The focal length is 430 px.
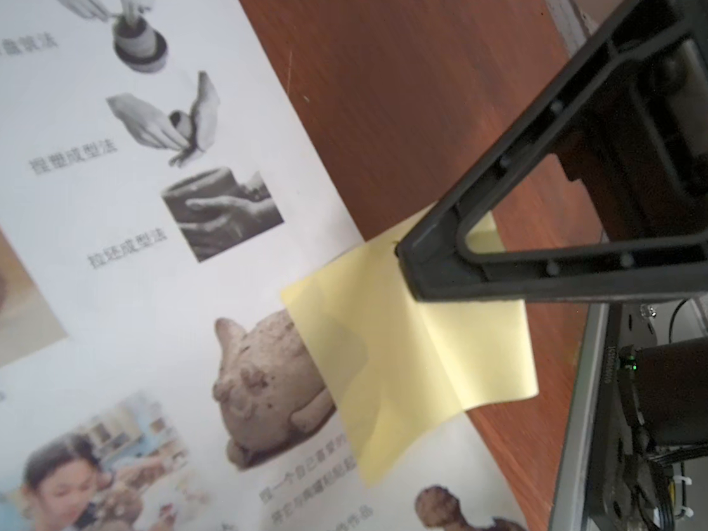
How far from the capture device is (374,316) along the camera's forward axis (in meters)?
0.127

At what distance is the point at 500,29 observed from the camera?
25.2cm

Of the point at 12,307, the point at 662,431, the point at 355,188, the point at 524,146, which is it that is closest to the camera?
the point at 12,307

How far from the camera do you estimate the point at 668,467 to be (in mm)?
245

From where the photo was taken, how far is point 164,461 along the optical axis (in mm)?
91

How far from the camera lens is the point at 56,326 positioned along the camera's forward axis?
0.087 meters

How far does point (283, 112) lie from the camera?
133mm

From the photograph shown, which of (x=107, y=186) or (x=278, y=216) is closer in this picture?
(x=107, y=186)

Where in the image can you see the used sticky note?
(404, 358)

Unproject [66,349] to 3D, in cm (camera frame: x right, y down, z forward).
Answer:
(-5.3, 1.5, 8.7)

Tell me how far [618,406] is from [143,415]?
23.9 cm

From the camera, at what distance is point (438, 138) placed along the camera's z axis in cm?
18.3

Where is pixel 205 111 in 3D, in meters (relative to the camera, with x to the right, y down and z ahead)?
(-0.036, -0.036, 0.117)

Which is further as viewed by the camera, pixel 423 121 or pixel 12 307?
pixel 423 121

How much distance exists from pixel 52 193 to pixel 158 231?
1.9 centimetres

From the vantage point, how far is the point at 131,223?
0.328 feet
